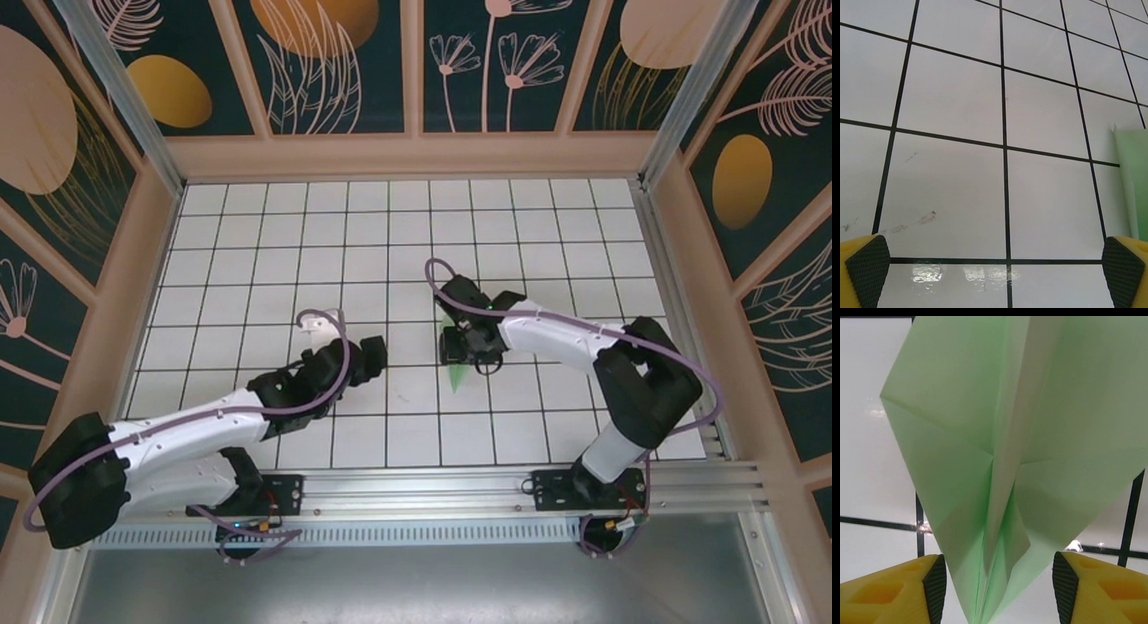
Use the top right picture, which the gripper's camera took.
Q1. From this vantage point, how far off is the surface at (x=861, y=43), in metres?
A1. 0.23 m

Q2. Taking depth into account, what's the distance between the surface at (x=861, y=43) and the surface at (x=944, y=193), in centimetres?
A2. 16 cm

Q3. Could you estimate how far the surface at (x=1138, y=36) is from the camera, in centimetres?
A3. 43 cm

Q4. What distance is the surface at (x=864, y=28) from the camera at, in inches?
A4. 9 in

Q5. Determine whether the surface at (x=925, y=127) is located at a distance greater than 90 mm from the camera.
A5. yes

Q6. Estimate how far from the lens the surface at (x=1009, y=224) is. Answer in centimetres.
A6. 21 cm

